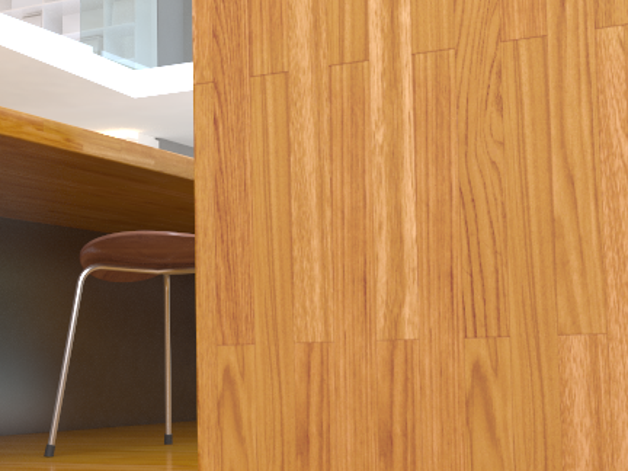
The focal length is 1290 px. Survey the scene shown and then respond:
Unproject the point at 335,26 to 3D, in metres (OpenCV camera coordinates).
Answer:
(0.01, -0.11, 0.71)

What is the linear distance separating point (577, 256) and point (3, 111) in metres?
1.70

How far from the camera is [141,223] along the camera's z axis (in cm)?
348

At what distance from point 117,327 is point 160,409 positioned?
1.09 feet

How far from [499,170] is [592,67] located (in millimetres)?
68

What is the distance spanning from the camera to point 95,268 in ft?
7.92

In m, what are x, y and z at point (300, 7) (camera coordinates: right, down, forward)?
(-0.01, -0.13, 0.72)

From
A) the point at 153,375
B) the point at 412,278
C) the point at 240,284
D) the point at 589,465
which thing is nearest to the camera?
the point at 589,465

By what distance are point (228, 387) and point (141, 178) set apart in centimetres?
201

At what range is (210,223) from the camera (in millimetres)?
730

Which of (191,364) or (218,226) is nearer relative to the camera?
(218,226)

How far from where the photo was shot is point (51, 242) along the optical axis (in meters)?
3.46

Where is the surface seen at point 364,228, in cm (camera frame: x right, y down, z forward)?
(3, 0, 69)

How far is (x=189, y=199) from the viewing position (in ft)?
9.98

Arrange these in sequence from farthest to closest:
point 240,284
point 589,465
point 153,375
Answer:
point 153,375, point 240,284, point 589,465

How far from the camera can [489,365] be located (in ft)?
2.14

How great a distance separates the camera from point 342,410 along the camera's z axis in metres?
0.68

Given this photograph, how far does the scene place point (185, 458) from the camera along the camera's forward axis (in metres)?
2.23

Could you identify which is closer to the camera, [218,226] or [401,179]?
[401,179]

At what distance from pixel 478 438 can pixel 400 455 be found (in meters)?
0.04

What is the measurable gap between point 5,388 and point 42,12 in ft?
31.1

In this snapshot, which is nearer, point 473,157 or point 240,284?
point 473,157

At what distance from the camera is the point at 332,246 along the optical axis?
695 mm
